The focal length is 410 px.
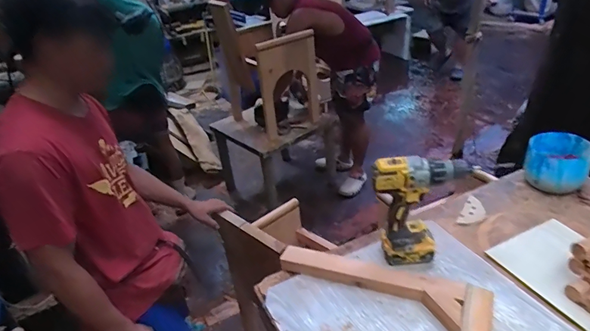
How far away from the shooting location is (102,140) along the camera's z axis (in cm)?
106.4

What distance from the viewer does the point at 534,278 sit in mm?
922

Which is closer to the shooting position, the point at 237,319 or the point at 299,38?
the point at 237,319

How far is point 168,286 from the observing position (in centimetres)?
114.9

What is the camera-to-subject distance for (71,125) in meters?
0.979

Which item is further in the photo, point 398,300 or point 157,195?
point 157,195

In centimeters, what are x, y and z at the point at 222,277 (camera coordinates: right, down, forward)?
(-40.5, 62.8, 230.7)

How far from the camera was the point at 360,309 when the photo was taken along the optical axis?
88.0cm

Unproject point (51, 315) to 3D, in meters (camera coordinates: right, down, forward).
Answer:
(-1.122, 0.691, 1.902)

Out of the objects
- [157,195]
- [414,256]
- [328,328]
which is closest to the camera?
[328,328]

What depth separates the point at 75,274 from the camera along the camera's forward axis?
94.9cm

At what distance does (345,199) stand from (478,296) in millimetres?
2008

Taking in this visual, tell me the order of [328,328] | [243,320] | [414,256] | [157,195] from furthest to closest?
[243,320] > [157,195] > [414,256] > [328,328]

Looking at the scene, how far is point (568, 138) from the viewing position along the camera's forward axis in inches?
48.30

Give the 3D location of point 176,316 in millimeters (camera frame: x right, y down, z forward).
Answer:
(-330, 419, 1144)

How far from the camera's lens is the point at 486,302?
828 millimetres

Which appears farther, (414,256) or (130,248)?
(130,248)

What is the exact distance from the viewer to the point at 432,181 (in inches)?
34.53

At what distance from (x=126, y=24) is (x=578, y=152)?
1282 mm

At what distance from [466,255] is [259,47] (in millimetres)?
1756

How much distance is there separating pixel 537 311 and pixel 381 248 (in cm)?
34.3

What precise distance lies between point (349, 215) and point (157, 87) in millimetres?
1501

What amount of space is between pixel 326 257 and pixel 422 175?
305mm
